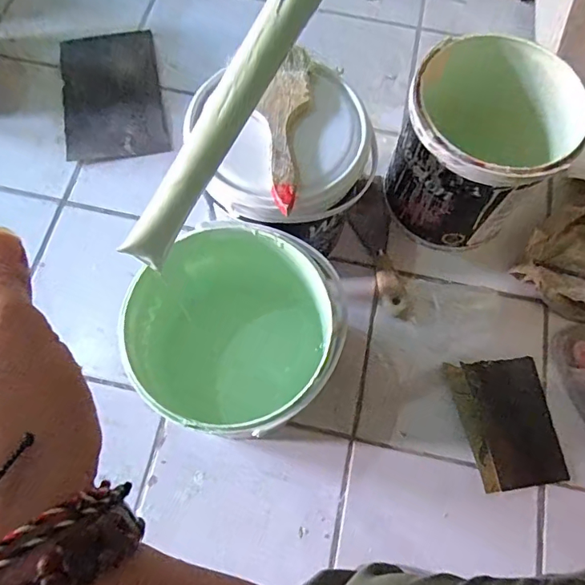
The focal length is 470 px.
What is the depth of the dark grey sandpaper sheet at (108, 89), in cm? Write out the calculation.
Edge pixels: (102, 35), (120, 159)
Real size: about 18.5 cm
Size in pixels = sqrt((120 - 102)^2 + (159 - 35)^2) = 125 px
Depth = focal length * real size / size in pixels = 470 * 18.5 / 125 = 69.6 cm
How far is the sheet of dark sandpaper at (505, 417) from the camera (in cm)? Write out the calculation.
Edge pixels: (486, 360), (525, 488)
Real size: about 15.1 cm
Size in pixels = sqrt((525 - 486)^2 + (488 - 360)^2) = 134 px
Depth = focal length * real size / size in pixels = 470 * 15.1 / 134 = 53.0 cm
